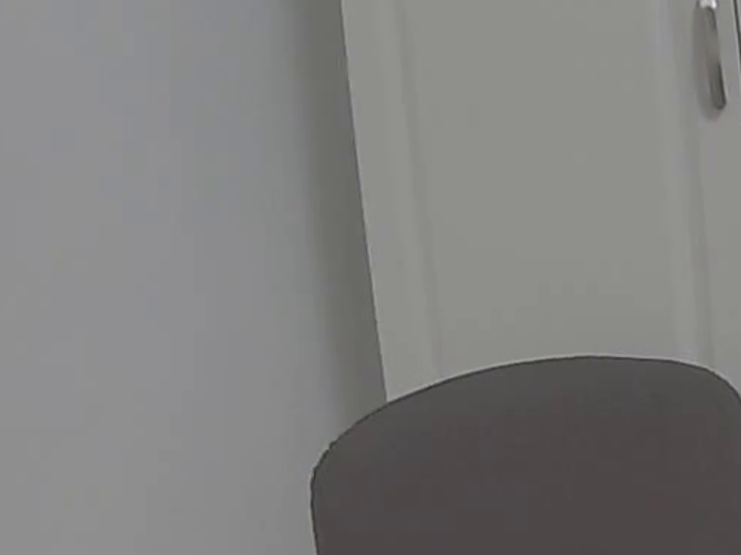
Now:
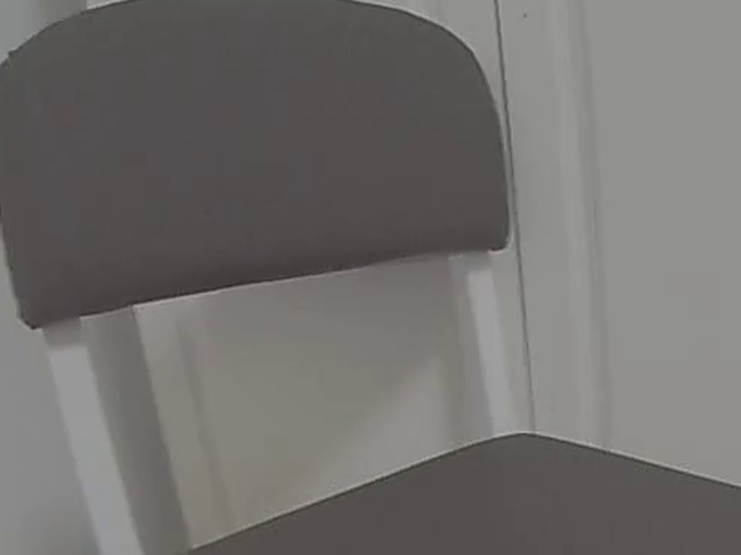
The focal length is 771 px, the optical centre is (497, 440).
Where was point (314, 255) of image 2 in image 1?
out of view
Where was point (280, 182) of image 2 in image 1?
[565, 550]
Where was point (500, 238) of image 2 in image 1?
out of view
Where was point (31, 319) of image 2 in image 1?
out of view
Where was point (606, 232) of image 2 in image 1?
out of view
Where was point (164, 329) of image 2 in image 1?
out of view
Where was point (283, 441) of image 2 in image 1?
out of view
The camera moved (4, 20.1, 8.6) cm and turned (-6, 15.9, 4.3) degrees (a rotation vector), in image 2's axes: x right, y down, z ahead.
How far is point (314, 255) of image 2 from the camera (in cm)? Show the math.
Same point in image 1: out of view, so can't triangulate
Depth ≈ 52.7 cm
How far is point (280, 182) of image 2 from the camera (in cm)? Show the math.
Same point in image 1: (565, 550)
Lens distortion: too large to triangulate
Depth ≈ 50.1 cm
